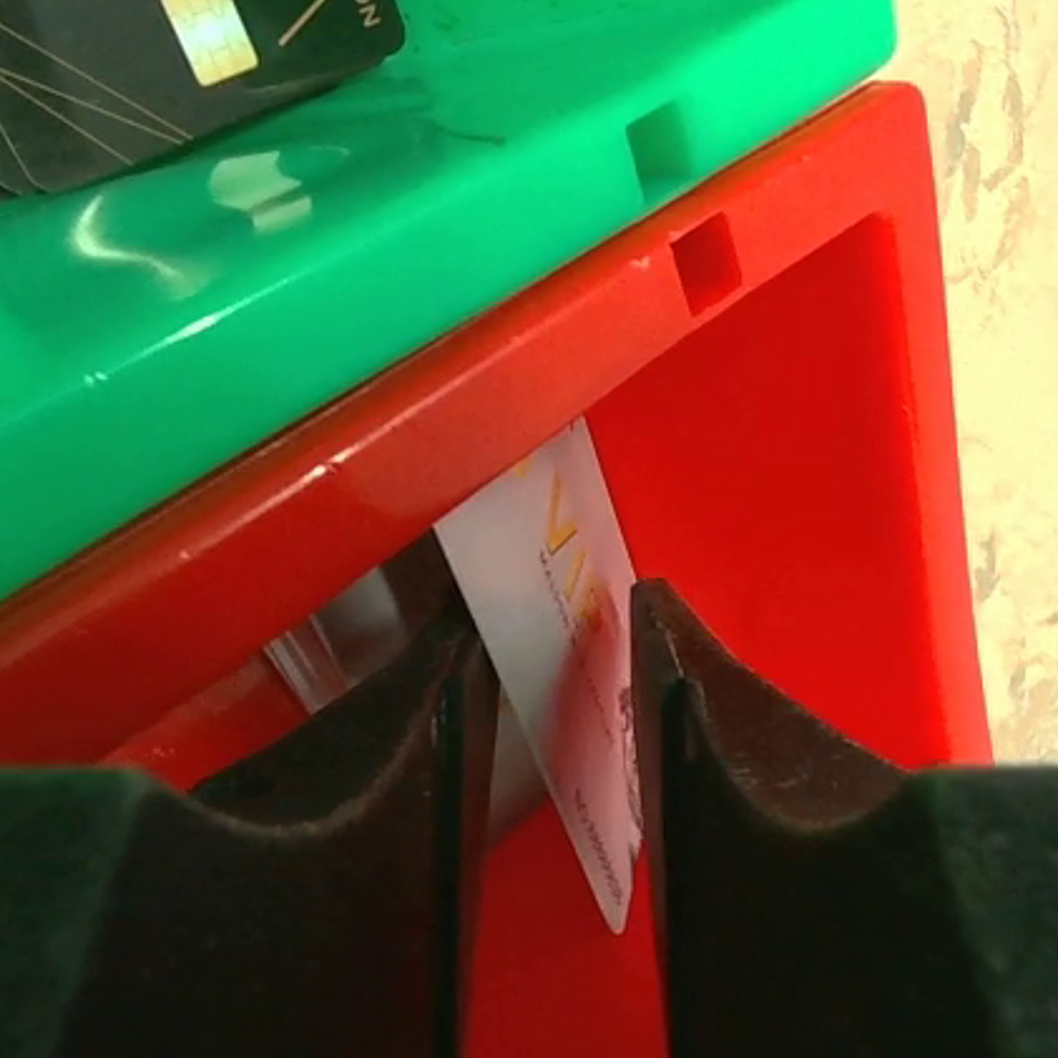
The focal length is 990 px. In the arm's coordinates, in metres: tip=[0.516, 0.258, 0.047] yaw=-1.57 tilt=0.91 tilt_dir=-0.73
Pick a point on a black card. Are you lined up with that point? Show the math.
Black card: pixel (129, 13)
Spot straight below the gripper: (564, 595)
Offset right in the image ≈ -0.049 m
Offset up in the image ≈ 0.079 m
Image right, in the arm's axes = (cos(yaw), sin(yaw)) = (cos(-1.57), sin(-1.57)) = (0.001, -1.000)
Image up, in the arm's axes = (-sin(yaw), cos(yaw)) = (1.000, 0.001)
Move = offset right · image right + offset up · image up = -0.049 · (0.001, -1.000) + 0.079 · (1.000, 0.001) = (0.079, 0.049) m
New position = tip + move = (0.516, 0.258) + (0.079, 0.049) = (0.595, 0.307) m
Length of the move = √(0.079² + 0.049²) = 0.093 m
Lined up (within 0.02 m)? 0.093 ≥ 0.02, so no
